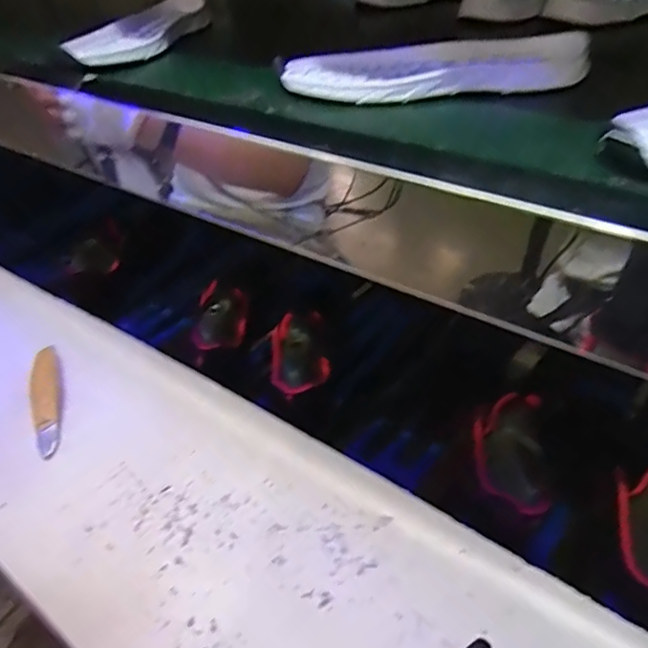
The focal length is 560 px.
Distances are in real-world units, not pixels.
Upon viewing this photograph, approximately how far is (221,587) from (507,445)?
11.17 inches

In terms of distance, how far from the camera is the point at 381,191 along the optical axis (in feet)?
3.805

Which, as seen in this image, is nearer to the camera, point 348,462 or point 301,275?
point 348,462

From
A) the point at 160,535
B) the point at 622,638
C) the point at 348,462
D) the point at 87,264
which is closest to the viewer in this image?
the point at 622,638

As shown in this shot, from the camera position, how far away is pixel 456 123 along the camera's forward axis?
1.620ft

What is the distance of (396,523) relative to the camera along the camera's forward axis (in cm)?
50.7

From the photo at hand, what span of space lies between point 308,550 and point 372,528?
60 millimetres

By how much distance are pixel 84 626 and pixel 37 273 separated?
599mm

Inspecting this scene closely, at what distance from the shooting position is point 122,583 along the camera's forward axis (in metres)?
0.481

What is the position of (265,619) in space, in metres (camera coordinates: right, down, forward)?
(-0.047, 0.238, 0.453)

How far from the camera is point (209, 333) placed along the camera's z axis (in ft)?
2.314

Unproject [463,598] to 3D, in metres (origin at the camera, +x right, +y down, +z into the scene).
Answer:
(0.111, 0.218, 0.448)

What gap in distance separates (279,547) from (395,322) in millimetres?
406

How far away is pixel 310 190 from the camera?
1.076 meters

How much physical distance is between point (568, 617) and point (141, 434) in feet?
1.429

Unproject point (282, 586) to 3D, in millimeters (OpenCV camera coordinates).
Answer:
(-35, 220, 474)

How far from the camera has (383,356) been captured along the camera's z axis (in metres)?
0.832

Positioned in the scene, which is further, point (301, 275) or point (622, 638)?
point (301, 275)

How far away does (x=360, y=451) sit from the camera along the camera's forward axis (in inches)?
26.30

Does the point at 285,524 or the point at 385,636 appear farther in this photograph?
the point at 285,524

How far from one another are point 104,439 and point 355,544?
0.296 m

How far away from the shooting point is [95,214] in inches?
37.37

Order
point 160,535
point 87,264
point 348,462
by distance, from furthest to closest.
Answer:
1. point 87,264
2. point 348,462
3. point 160,535
